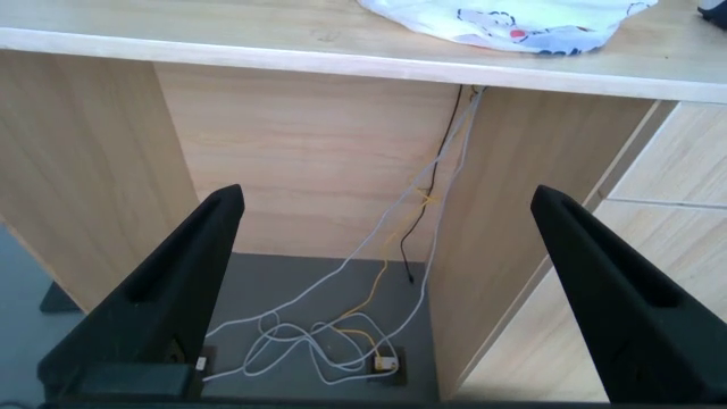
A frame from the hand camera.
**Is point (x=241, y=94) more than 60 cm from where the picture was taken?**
Yes

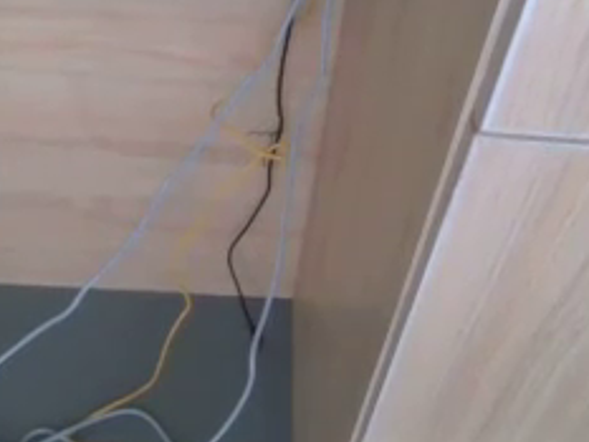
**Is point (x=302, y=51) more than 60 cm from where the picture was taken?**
Yes

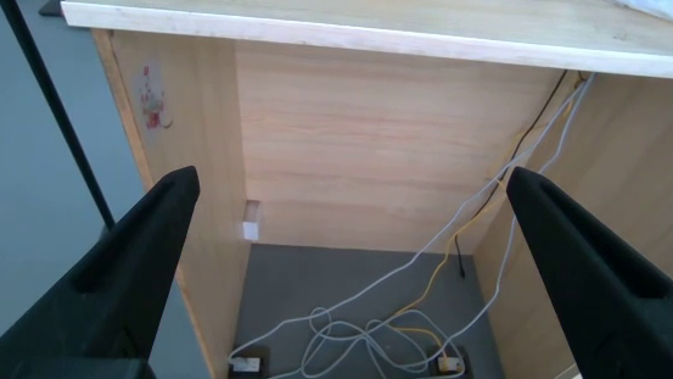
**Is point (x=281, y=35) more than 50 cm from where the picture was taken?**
No

